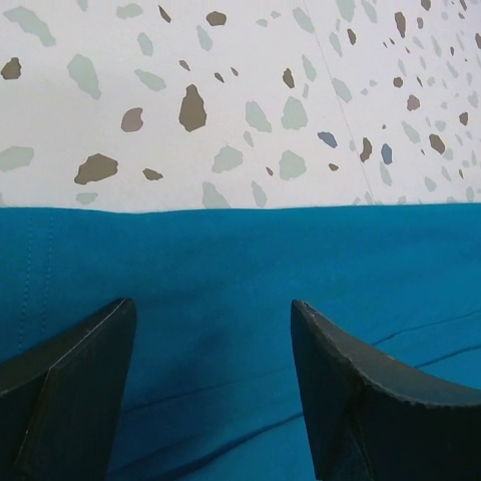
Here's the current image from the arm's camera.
How big is the sideways gap from the hand to the fabric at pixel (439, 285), and which way? Answer in a sentence.
In the left-right direction, the fabric is displaced from the claw by 0.149 meters right.
If I'm looking through this camera, how far away is the fabric? Answer in a sentence.
From where the picture was taken, the fabric is about 0.263 meters away.
